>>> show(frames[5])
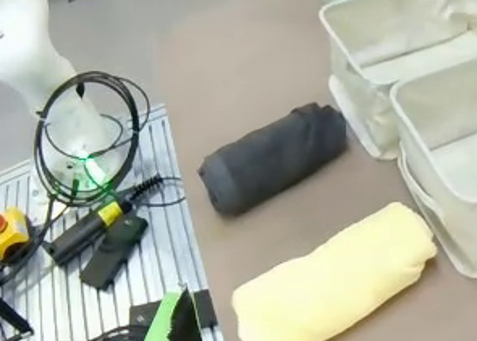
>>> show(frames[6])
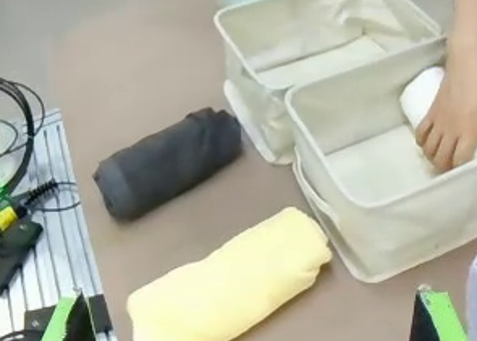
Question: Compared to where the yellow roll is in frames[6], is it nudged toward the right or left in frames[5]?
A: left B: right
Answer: B

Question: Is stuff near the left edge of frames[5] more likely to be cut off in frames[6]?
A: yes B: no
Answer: A

